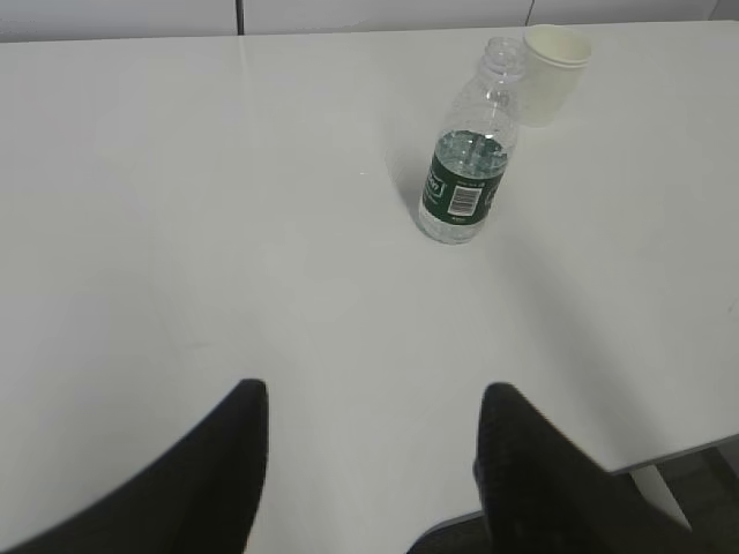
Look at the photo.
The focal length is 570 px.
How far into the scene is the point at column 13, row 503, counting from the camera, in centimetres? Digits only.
30.9

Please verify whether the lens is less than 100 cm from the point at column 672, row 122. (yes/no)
Yes.

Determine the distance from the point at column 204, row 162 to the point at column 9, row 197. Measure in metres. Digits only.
0.155

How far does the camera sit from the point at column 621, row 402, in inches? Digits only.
15.0

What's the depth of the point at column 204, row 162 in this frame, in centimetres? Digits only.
51.5

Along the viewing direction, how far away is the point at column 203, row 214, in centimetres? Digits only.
46.9

